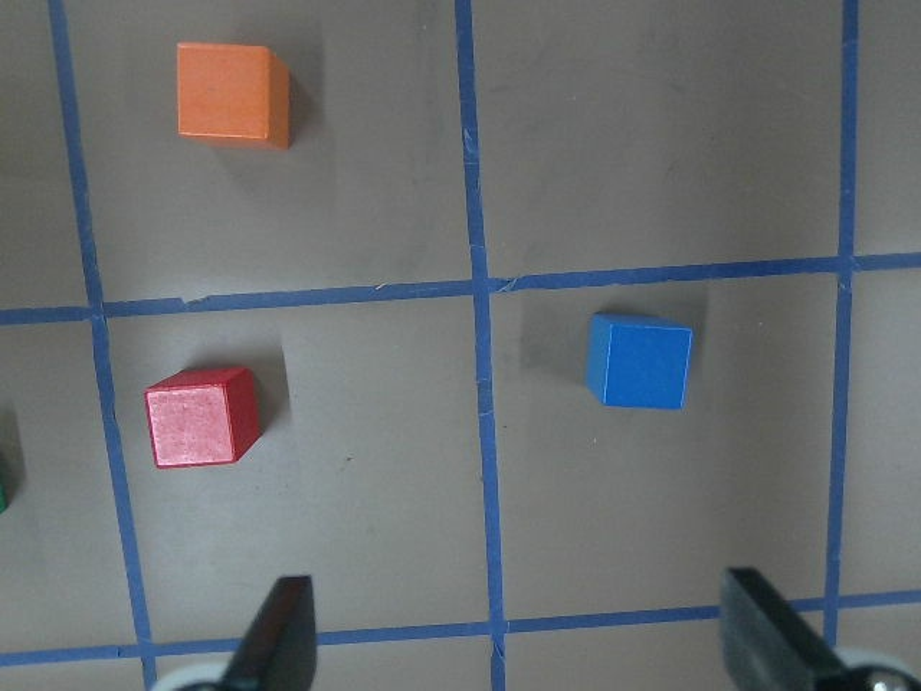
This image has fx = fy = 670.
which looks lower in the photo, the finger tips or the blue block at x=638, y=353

The finger tips.

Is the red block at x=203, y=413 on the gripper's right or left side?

Left.

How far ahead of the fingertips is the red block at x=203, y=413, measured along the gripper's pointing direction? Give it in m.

About 0.23 m.

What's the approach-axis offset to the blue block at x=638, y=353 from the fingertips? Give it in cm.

About 23 cm.

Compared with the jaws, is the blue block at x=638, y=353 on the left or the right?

Right.

